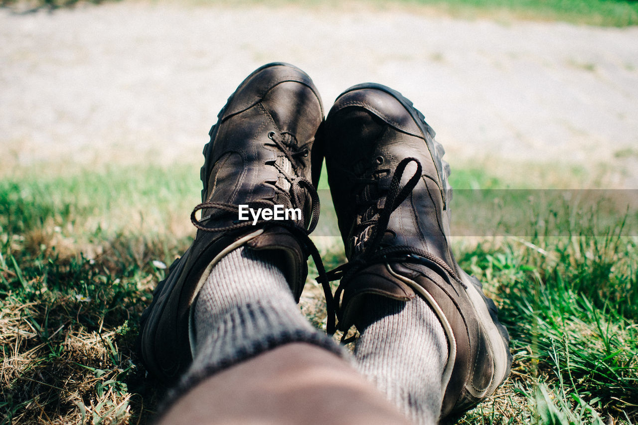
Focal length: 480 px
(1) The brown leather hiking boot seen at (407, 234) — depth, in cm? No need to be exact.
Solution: 38 cm, roughly.
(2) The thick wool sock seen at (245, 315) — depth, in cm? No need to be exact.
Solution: 25 cm, roughly.
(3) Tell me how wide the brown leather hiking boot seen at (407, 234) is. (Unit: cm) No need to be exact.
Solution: Around 10 cm, I'd say.
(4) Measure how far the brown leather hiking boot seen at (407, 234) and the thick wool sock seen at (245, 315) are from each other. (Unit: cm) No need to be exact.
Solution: About 17 cm, straight-line.
